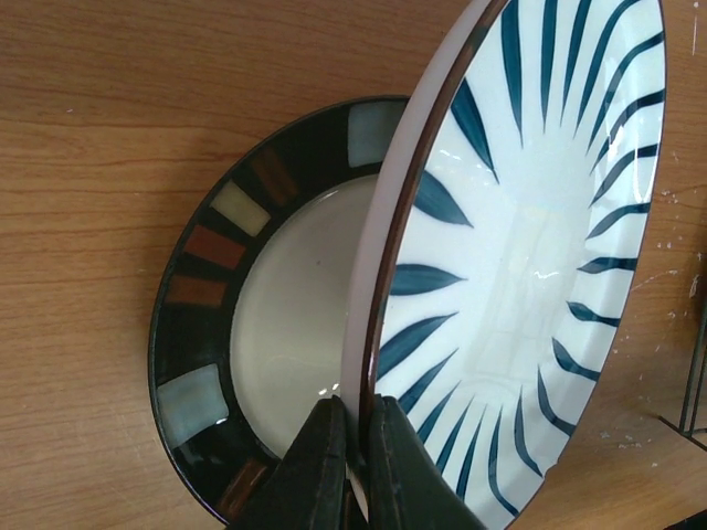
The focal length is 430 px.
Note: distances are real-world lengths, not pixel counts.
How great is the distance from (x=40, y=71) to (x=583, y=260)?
8.83 inches

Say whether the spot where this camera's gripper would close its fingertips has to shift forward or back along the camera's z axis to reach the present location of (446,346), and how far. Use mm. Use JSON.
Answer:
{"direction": "forward", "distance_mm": 39}

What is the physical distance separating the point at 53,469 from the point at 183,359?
0.077 metres

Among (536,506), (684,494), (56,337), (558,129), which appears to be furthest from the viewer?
(684,494)

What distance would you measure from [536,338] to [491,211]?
7.5 cm

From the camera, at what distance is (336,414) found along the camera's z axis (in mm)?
81

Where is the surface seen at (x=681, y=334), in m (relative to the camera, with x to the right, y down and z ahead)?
(0.279, 0.057, 0.360)

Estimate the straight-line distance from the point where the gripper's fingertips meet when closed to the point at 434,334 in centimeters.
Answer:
4.3

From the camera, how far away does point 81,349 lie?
6.86 inches

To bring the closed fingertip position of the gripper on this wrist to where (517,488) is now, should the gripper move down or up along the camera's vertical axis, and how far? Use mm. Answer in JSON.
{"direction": "down", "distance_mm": 59}

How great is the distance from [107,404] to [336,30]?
7.53 inches

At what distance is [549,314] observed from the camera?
0.180 metres

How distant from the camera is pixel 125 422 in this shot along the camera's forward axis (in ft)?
0.613

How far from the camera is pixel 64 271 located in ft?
0.547

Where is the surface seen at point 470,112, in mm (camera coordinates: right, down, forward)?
(30, -38, 106)

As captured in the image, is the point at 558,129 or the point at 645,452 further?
the point at 645,452

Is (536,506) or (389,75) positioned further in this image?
(536,506)

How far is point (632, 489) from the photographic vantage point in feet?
1.234

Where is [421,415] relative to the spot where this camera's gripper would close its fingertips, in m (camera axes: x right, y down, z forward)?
(0.021, 0.012, 0.039)

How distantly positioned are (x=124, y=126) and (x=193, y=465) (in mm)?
138

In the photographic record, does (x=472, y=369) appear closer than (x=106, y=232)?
Yes

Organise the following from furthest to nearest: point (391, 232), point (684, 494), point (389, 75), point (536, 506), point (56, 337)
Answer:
point (684, 494), point (536, 506), point (389, 75), point (56, 337), point (391, 232)

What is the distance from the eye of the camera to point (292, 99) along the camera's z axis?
19.0 centimetres

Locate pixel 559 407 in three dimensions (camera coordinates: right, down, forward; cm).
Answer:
(9.7, 6.6, 19.9)

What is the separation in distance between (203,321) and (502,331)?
4.50 inches

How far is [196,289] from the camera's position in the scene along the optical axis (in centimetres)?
16.6

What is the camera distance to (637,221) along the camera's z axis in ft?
0.659
